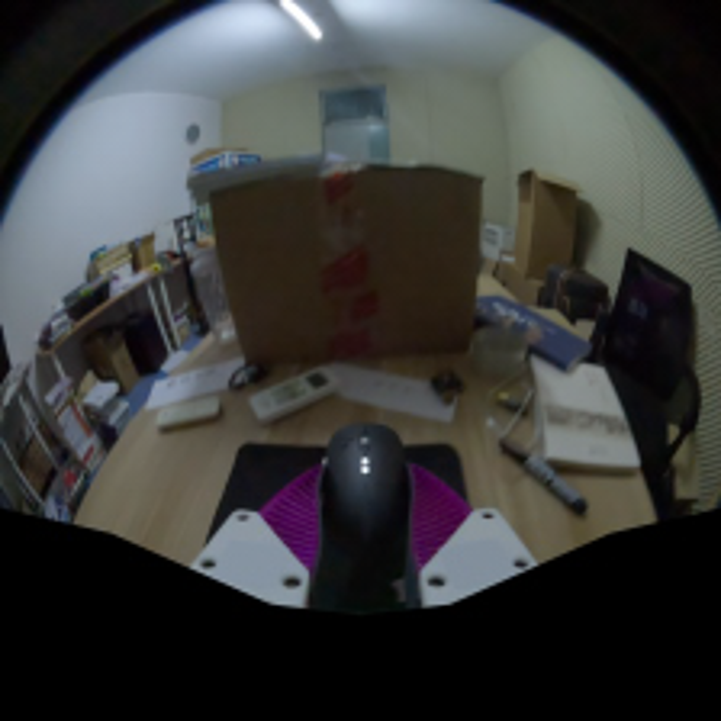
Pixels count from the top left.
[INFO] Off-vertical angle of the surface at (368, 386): 90°
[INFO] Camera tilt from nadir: 57°
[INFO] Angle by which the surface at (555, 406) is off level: 1°
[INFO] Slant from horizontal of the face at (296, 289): 89°
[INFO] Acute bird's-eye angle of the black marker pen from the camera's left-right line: 62°
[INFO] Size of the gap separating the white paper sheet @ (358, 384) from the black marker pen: 7.5 cm
